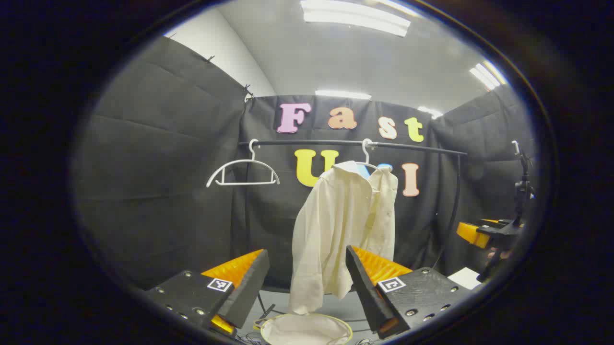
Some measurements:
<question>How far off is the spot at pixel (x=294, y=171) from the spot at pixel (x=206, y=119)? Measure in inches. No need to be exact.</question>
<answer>Approx. 33 in.</answer>
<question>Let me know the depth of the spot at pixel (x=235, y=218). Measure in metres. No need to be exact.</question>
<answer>Approx. 1.17 m.</answer>
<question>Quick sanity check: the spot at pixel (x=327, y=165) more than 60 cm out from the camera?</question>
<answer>Yes.</answer>
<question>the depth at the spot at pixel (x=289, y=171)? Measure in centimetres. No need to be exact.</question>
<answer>Approx. 119 cm.</answer>
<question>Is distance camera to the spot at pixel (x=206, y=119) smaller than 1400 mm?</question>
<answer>Yes.</answer>
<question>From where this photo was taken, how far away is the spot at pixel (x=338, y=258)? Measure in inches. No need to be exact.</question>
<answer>Approx. 17 in.</answer>
